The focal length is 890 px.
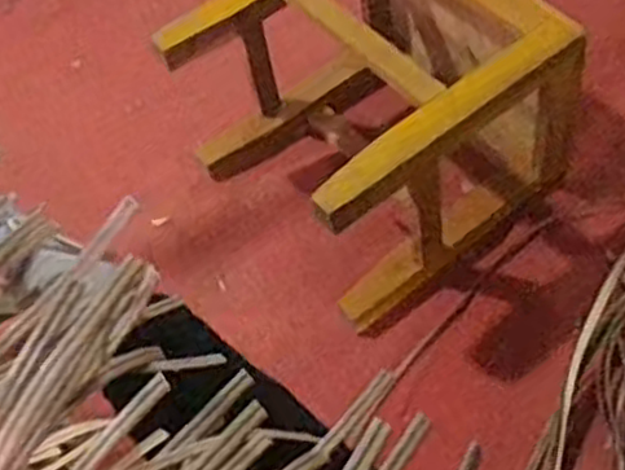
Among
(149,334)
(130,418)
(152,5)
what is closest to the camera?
(130,418)

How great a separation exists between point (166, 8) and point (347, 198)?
571 millimetres

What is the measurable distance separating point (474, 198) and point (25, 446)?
581 mm

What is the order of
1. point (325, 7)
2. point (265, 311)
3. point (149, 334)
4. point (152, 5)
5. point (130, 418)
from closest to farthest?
point (130, 418) → point (149, 334) → point (325, 7) → point (265, 311) → point (152, 5)

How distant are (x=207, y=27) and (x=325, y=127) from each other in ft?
0.659

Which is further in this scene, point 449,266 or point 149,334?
point 449,266

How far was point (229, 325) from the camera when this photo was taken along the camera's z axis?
0.861 meters

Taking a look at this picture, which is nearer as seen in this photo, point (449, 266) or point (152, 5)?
point (449, 266)

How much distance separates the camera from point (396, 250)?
84.1 cm

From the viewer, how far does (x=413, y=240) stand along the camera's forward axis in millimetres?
840

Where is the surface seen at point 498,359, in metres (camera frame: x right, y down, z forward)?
(0.168, 0.112, 0.802)

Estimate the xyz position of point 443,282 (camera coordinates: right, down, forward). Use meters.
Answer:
(0.123, 0.045, 0.834)

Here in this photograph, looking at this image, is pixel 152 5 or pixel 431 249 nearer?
pixel 431 249

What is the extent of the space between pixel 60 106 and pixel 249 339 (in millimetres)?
415

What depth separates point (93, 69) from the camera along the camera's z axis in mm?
1093

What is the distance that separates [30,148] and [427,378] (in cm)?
54.0

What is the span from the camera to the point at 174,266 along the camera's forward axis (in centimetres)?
88.7

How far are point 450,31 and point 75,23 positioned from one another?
51.3cm

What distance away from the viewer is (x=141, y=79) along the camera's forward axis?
3.485ft

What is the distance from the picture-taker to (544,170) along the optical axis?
87.6 cm

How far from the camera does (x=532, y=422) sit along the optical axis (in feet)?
2.510

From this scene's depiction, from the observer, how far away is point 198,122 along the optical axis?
3.256 feet

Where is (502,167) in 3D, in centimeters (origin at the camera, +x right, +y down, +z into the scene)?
(19.2, -6.8, 88.9)
